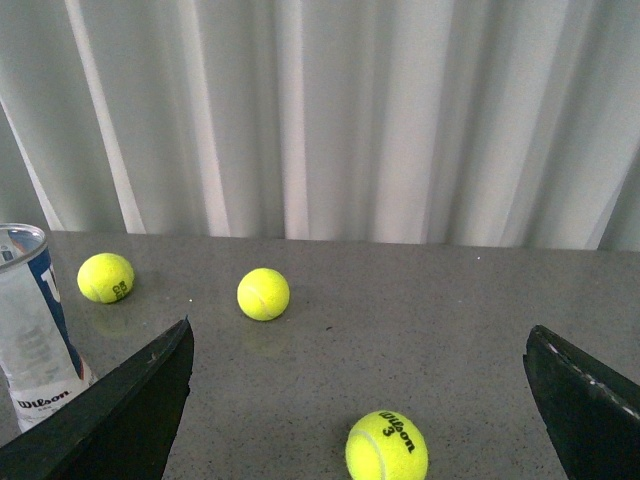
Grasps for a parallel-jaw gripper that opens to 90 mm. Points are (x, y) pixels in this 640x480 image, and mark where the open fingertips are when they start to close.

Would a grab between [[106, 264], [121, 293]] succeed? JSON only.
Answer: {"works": true}

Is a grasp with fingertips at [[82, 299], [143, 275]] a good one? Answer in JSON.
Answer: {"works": false, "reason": "slips"}

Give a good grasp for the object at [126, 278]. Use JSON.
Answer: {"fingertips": [[76, 291], [137, 268]]}

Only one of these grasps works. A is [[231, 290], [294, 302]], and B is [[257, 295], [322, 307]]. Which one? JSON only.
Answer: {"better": "A", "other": "finger_hits_object"}

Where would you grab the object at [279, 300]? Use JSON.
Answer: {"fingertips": [[232, 295], [294, 296]]}

